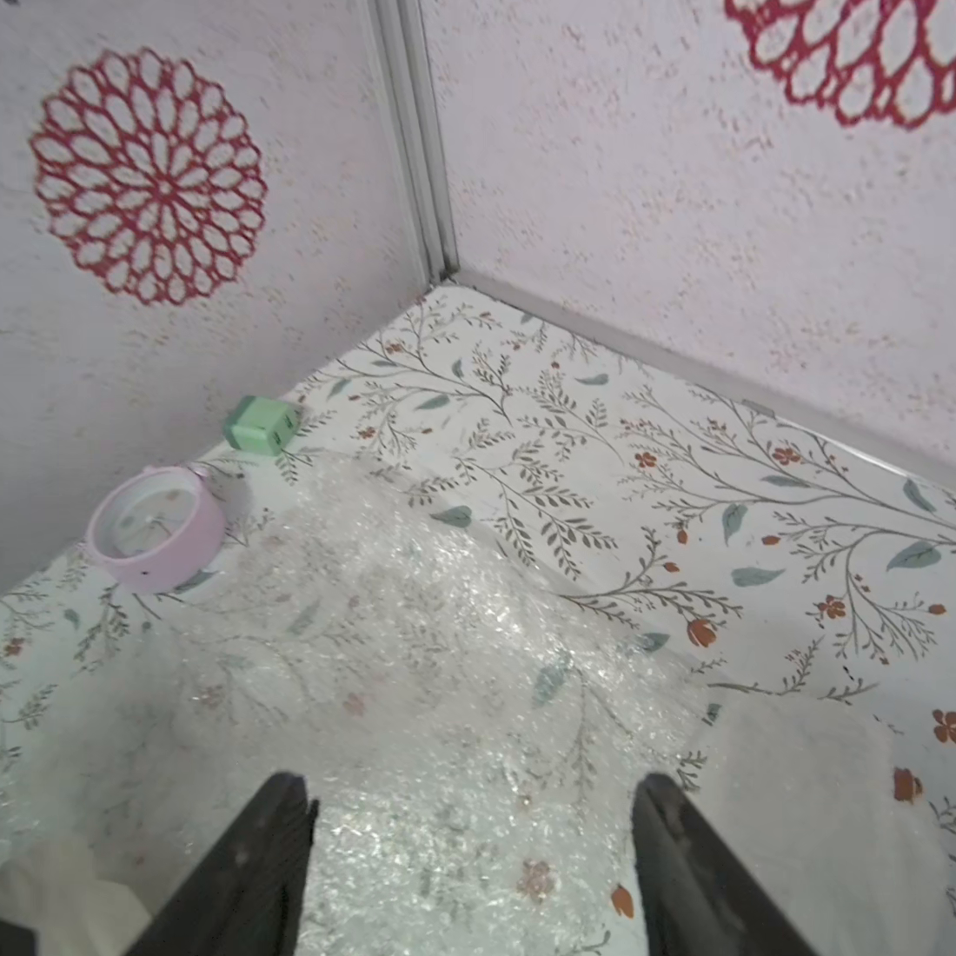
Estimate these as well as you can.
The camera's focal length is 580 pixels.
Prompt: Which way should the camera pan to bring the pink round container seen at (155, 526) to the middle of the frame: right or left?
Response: Left

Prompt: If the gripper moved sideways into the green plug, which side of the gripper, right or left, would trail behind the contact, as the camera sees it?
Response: Right

